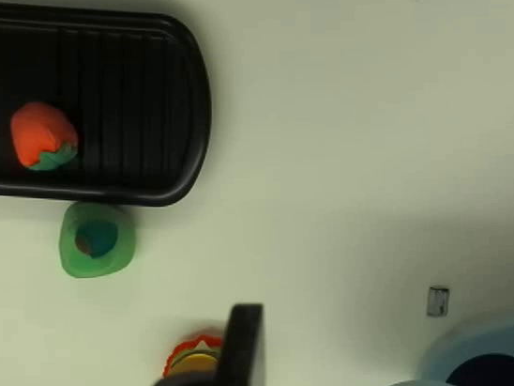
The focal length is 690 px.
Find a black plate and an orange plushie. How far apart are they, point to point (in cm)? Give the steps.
Black plate: at (108, 64), depth ~ 56.5 cm
Orange plushie: at (41, 130), depth ~ 54.1 cm
Gap across the image ~ 7.3 cm
Depth gap = 56.5 - 54.1 = 2.4 cm
Straight-line distance = sqrt(gap across the image**2 + depth gap**2) = sqrt(7.3**2 + 2.4**2) = 7.7 cm
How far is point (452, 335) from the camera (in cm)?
61.1
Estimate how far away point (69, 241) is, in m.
0.53
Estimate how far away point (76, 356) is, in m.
0.64
